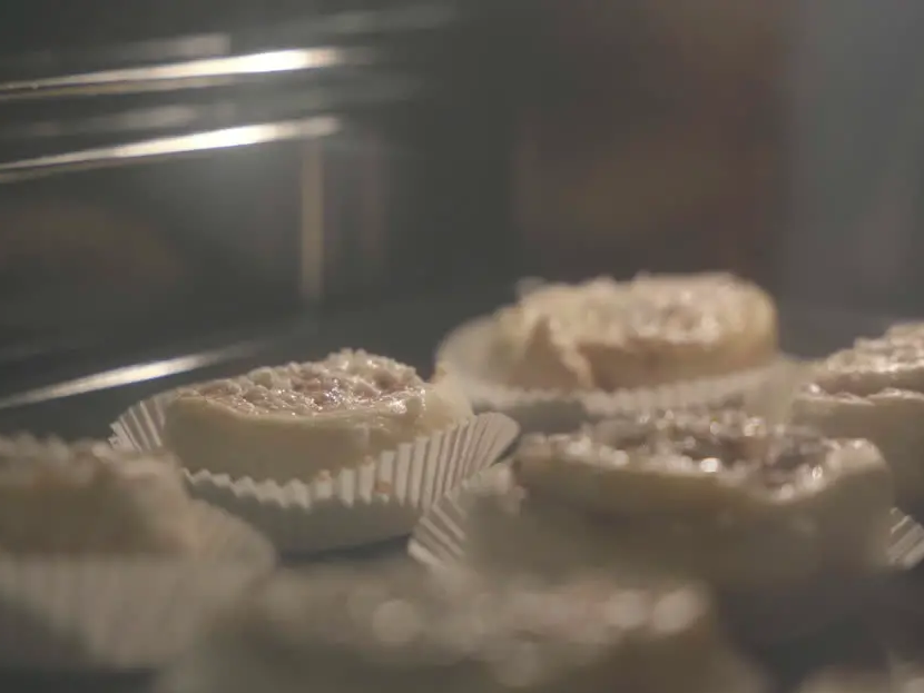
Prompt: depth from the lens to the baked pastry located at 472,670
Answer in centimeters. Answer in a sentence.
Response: From the viewpoint of this photo, the baked pastry located at 472,670 is 26.6 centimeters away.

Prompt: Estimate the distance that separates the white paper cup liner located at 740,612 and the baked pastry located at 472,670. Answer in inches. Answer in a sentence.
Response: Going straight from the white paper cup liner located at 740,612 to the baked pastry located at 472,670 covers 2.1 inches.

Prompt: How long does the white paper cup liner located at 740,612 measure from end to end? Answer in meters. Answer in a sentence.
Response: The longest side of the white paper cup liner located at 740,612 is approximately 0.076 meters.

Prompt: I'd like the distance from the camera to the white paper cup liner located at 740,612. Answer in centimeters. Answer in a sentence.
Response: Measured from the camera, the white paper cup liner located at 740,612 is 30.0 centimeters away.

